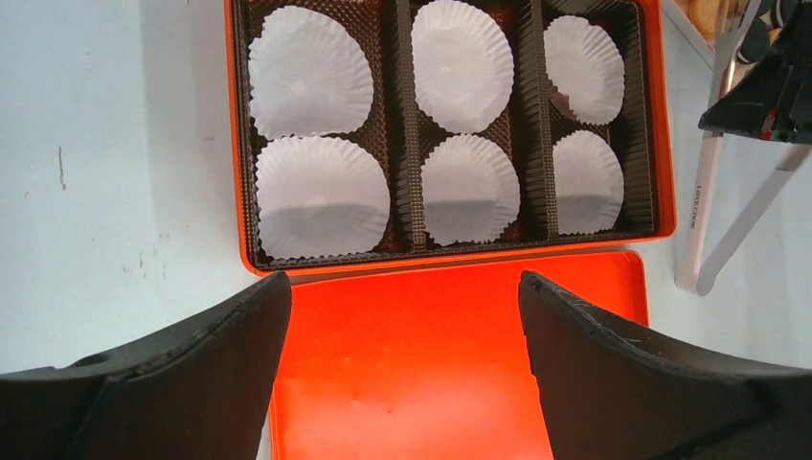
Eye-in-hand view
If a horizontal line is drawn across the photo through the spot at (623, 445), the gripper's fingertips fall above it.
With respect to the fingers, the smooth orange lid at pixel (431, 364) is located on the right.
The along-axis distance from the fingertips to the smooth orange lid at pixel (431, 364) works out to 0.04 m.
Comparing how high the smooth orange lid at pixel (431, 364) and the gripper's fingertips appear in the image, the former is lower.
